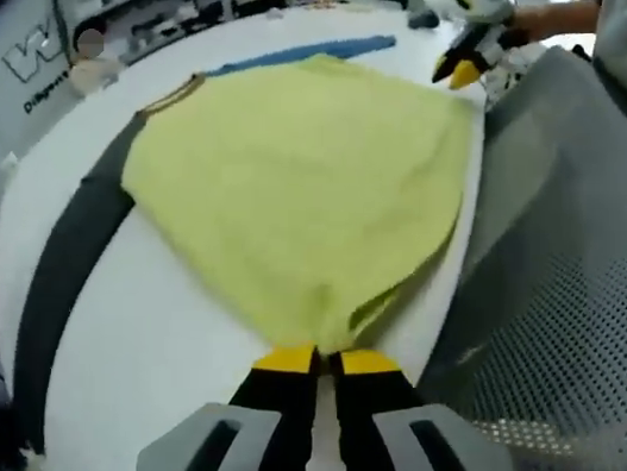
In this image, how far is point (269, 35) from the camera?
1.767ft

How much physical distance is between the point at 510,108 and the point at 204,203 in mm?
390

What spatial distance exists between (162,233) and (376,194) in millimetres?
165

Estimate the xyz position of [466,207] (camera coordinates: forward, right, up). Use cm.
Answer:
(17.3, 12.1, 2.2)

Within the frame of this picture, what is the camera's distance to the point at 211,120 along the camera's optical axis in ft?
0.823

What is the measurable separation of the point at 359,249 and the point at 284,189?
0.238 feet

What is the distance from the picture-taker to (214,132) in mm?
235

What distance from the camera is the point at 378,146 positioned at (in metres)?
0.211

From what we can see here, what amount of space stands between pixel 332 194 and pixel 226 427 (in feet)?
0.509

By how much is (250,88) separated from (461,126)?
0.273 metres

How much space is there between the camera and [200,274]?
0.150 m

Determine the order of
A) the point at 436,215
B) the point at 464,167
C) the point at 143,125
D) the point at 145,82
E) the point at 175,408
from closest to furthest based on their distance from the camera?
1. the point at 175,408
2. the point at 436,215
3. the point at 464,167
4. the point at 143,125
5. the point at 145,82

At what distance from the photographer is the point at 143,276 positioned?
15.3cm

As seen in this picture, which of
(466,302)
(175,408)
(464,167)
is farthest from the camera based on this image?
(464,167)

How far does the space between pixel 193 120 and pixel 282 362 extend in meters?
0.281

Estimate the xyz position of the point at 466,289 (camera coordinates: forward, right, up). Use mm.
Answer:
(138, 98, -35)

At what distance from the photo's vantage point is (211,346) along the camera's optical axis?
0.127m

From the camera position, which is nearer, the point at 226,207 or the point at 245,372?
the point at 245,372

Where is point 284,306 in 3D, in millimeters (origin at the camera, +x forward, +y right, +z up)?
(133, -16, -38)

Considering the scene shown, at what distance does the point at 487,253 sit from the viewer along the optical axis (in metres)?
0.150

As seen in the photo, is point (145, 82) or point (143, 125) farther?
point (145, 82)

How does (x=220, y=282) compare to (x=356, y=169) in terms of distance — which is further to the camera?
(x=356, y=169)

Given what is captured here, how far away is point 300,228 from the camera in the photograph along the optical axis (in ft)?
0.523
